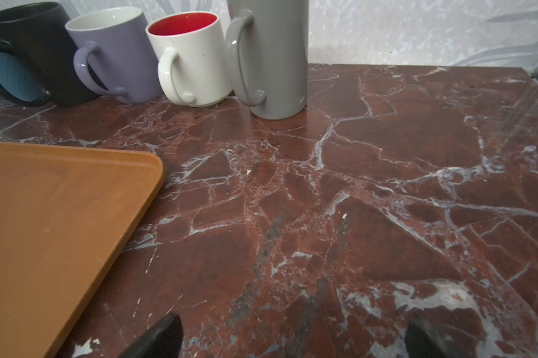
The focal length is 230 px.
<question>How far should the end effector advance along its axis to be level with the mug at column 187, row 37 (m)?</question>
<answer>0.23 m</answer>
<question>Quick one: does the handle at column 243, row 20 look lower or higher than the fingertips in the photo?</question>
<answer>Higher</answer>
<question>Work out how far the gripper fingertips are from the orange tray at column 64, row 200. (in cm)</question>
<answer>24 cm</answer>
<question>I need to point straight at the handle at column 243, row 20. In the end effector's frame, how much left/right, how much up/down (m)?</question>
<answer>Left: 0.04 m, up: 0.12 m</answer>
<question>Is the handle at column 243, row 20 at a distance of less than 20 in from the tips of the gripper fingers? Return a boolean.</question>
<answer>True</answer>
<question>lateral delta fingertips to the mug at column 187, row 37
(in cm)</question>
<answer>Left: 11 cm</answer>
